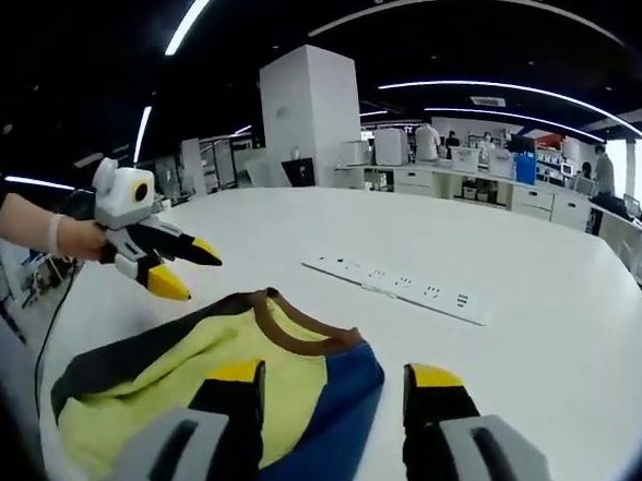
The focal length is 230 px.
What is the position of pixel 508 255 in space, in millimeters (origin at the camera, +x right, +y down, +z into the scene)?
(354, 22, 331)

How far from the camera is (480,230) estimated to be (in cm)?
45.7

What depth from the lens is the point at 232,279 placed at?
36.8cm

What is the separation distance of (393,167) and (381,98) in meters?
4.178

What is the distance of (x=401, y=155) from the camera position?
217.8cm

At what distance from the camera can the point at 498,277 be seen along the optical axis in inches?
10.94

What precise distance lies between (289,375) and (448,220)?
0.538 metres

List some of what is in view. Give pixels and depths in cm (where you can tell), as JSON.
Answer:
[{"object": "bare table", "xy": [536, 251]}, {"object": "white power strip", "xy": [400, 284], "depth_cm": 30.3}, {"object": "ribbed brown neckline", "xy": [296, 322], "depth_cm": 24.9}]

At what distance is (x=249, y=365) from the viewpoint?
92 mm

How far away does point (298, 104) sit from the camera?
103.48 inches

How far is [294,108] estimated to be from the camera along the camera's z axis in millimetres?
2694

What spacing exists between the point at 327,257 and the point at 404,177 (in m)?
2.005

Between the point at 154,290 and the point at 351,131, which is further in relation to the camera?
the point at 351,131

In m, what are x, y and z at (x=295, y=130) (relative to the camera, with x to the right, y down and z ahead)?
(-0.349, -1.471, 2.804)

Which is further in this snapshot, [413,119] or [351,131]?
[413,119]

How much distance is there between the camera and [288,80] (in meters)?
2.579

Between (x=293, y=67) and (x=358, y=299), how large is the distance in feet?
10.852

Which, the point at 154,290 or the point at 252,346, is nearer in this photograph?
the point at 154,290
